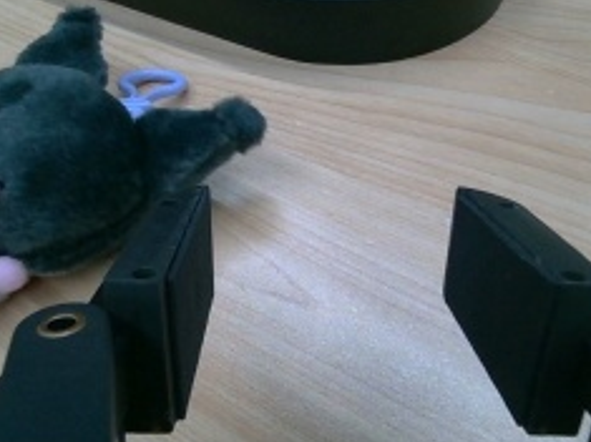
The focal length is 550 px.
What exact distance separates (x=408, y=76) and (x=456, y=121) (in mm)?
31

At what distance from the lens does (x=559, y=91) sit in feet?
0.687

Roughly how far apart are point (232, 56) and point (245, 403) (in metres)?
0.151

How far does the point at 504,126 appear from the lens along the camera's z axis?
199 millimetres

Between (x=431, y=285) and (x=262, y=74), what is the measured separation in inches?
4.59

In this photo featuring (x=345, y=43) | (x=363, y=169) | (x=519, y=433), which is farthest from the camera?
(x=345, y=43)

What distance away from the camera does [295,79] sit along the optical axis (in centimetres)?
22.3

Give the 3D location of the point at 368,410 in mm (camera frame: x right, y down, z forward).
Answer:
(19, 48, 140)

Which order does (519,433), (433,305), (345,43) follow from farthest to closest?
(345,43) → (433,305) → (519,433)

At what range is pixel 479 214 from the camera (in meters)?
0.092

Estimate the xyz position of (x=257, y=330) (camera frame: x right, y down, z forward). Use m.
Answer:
(-0.011, 0.031, 0.156)

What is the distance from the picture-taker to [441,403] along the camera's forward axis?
14.0 centimetres

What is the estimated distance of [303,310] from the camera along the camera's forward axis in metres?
0.159

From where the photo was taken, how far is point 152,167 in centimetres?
16.3

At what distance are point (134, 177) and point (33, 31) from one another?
0.150m

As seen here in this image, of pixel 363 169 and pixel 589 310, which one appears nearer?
pixel 589 310

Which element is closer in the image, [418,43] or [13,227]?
[13,227]

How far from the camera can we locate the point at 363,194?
184mm

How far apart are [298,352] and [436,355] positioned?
0.037 meters

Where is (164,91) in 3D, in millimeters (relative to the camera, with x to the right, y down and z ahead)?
(-52, -52, 217)

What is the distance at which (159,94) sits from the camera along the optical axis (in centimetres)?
21.7

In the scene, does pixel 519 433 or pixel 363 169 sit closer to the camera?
pixel 519 433
